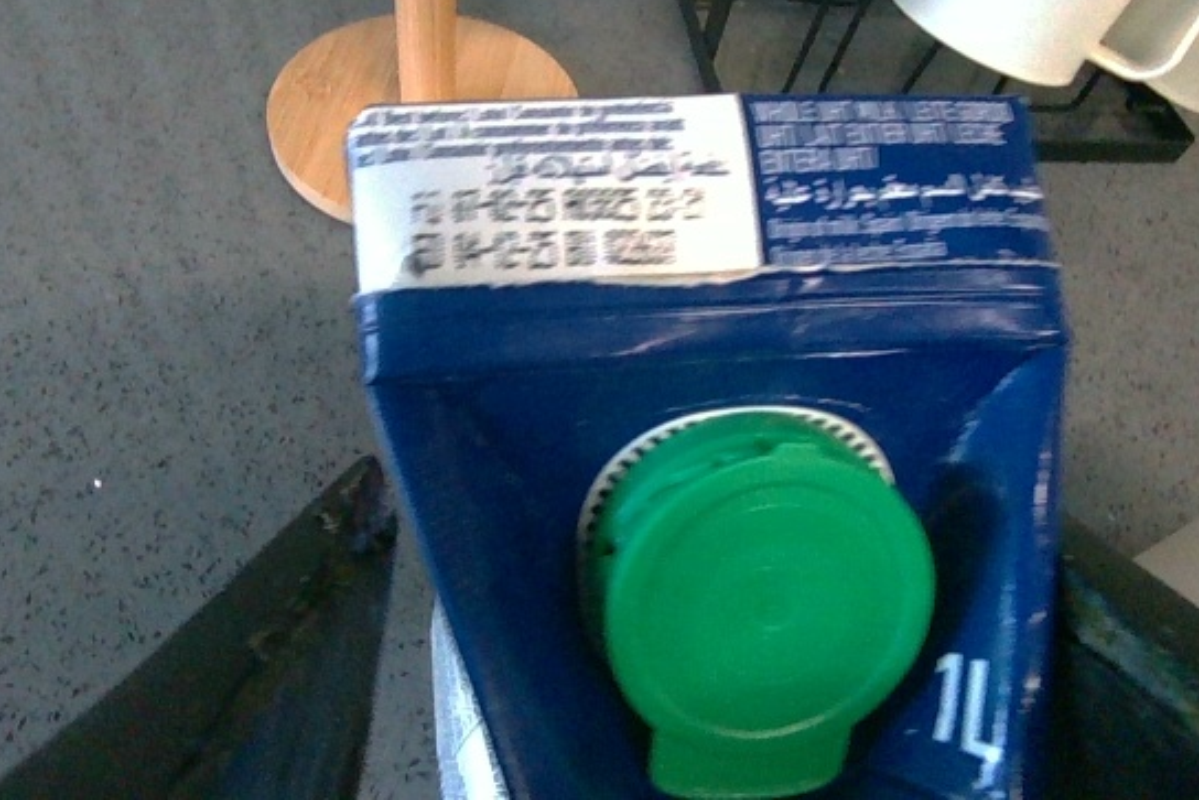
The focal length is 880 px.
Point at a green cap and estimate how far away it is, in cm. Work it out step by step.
Position in the image: (761, 574)
Opposite edges: (608, 661), (925, 538)
Apparent size = sqrt((925 - 608)^2 + (661 - 538)^2) = 340 px
Real size: about 2.7 cm
Distance from the camera = focal length * real size / apparent size = 880 * 2.7 / 340 = 7.0 cm
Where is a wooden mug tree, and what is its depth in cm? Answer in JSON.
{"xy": [424, 51], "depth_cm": 33.1}
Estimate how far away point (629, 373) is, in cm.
7.1
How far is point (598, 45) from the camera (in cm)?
42.9
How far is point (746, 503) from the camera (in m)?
0.068
